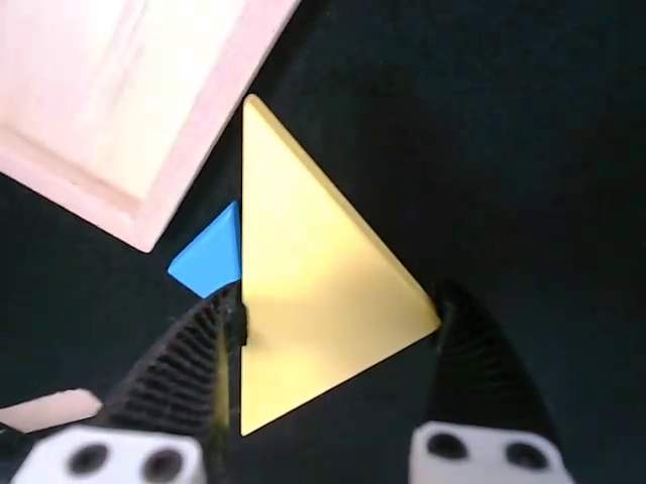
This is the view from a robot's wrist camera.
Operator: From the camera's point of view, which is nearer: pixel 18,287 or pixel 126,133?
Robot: Closer: pixel 126,133
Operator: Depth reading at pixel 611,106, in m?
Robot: It's about 0.125 metres away.
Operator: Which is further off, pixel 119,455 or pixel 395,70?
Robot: Pixel 395,70.
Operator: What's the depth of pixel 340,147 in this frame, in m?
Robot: Looks like 0.136 metres.
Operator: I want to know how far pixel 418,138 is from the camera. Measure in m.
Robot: I'd estimate 0.133 metres.
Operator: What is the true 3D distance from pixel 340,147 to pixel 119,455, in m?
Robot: It comes to 0.095 metres.
